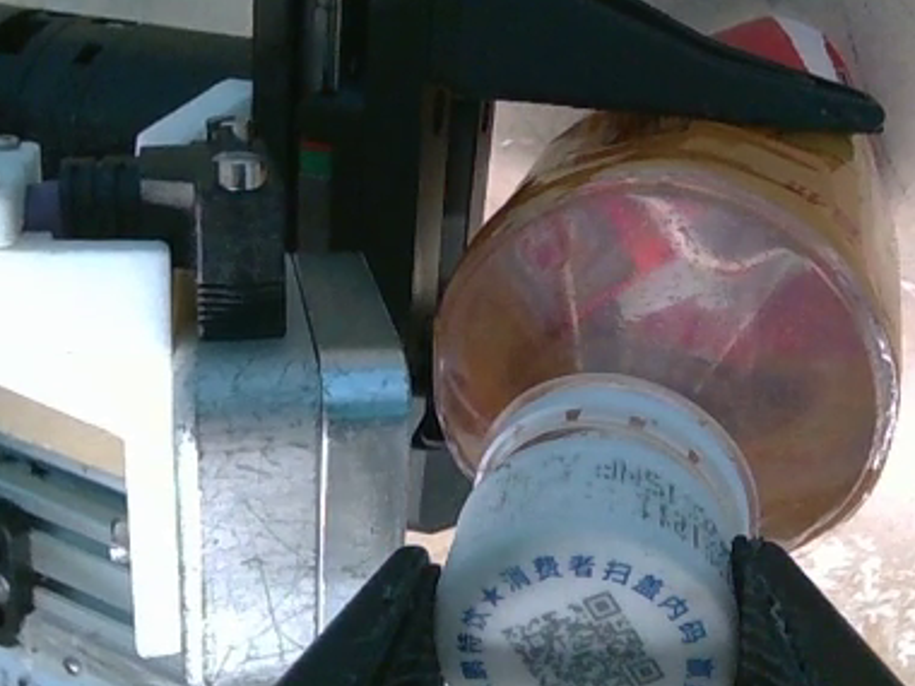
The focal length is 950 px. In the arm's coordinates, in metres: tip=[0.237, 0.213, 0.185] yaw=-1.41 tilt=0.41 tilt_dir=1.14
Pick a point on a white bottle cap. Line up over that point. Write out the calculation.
White bottle cap: pixel (586, 631)
Spot straight below the gripper: (588, 592)
Error right in the picture ≈ 0.002 m
Error up in the picture ≈ 0.002 m
Picture right, in the arm's axes = (cos(yaw), sin(yaw)) = (cos(-1.41), sin(-1.41)) = (0.160, -0.987)
Picture up, in the arm's axes = (-sin(yaw), cos(yaw)) = (0.987, 0.160)
Move = error right · picture right + error up · picture up = 0.002 · (0.160, -0.987) + 0.002 · (0.987, 0.160) = (0.002, -0.002) m
New position = tip + move = (0.237, 0.213) + (0.002, -0.002) = (0.239, 0.211) m
Distance to move = √(0.002² + (-0.002)²) = 0.003 m
Already lined up (within 0.02 m)? 0.003 < 0.02, so yes
